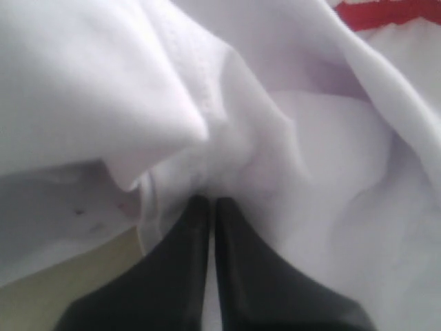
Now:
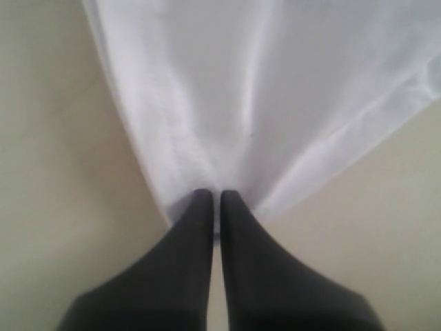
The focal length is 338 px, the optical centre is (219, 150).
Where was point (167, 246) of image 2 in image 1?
on the gripper
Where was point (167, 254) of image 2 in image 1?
on the gripper
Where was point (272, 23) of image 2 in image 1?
out of view
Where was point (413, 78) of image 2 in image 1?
out of view
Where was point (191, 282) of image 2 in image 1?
on the gripper
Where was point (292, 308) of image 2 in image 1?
on the gripper
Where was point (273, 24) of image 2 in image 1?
out of view
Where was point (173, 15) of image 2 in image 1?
out of view
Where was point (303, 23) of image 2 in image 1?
out of view
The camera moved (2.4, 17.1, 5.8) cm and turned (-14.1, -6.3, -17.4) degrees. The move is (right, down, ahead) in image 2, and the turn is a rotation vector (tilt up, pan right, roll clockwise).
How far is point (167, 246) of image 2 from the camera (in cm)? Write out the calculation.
In image 1: it moves with the camera, so can't triangulate
Depth by eye ~ 8.2 cm
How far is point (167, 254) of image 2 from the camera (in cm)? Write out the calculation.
In image 1: it moves with the camera, so can't triangulate
Depth by eye ~ 7.7 cm
